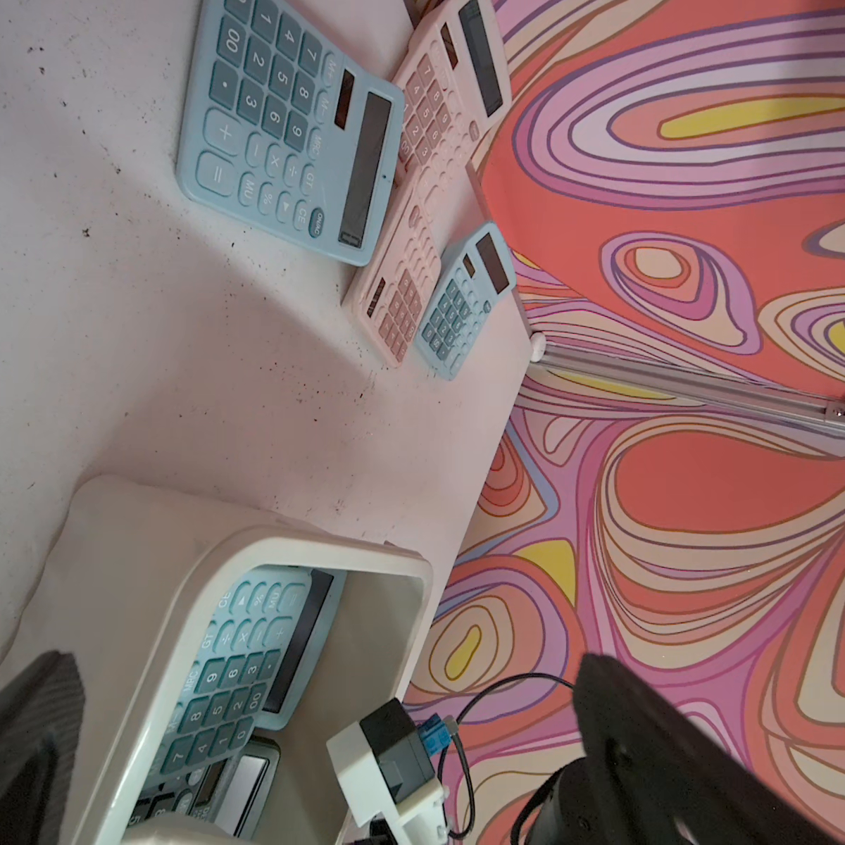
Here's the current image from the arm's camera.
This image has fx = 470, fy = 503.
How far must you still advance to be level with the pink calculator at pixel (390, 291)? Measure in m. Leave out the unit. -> 0.355
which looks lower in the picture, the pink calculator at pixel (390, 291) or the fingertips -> the fingertips
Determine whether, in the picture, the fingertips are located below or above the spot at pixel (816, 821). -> above
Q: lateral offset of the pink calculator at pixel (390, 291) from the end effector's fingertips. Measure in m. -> right by 0.033
